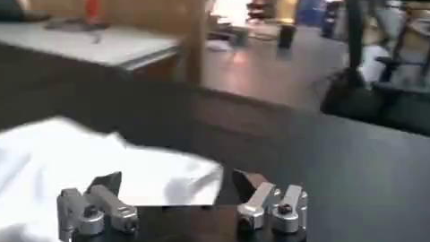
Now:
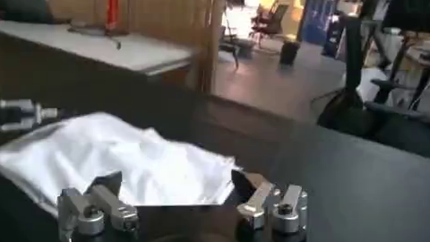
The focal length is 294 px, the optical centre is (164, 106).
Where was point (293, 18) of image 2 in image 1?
[287, 1]
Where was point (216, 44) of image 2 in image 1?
[203, 32]
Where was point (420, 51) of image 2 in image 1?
[425, 23]
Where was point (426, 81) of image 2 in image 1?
out of view
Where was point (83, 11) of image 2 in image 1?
[65, 7]
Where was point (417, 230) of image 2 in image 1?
out of view
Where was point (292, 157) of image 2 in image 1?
[292, 156]
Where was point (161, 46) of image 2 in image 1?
[145, 37]
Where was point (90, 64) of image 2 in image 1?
[60, 61]
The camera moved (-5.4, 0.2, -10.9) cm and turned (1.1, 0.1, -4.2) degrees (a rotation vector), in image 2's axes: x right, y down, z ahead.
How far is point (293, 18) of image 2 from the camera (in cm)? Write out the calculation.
In image 1: (287, 1)
Lens distortion: small
Without the rotation = (287, 1) rotated by (-1.1, -0.1, 4.2) degrees = (293, 17)
Disparity in y = 17 − 18 = -1 px, too small to triangulate
Depth ≈ 560.8 cm
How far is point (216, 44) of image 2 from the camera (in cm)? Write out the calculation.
In image 1: (203, 32)
Lens distortion: small
Without the rotation = (203, 32) rotated by (-1.1, -0.1, 4.2) degrees = (207, 41)
Disparity in x = 207 − 216 = -9 px, too small to triangulate
Depth ≈ 126.8 cm
